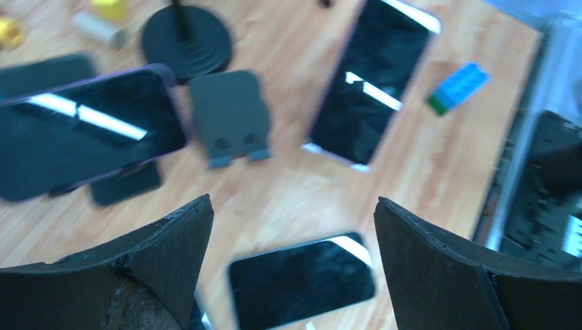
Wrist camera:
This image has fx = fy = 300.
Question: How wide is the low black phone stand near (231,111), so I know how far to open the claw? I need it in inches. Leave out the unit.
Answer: 2.8

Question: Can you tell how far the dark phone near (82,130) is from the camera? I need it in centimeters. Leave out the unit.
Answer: 22.2

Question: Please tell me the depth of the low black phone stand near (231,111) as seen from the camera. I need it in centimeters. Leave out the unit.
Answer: 28.4

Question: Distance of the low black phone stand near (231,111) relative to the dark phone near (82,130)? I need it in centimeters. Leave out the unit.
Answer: 12.0

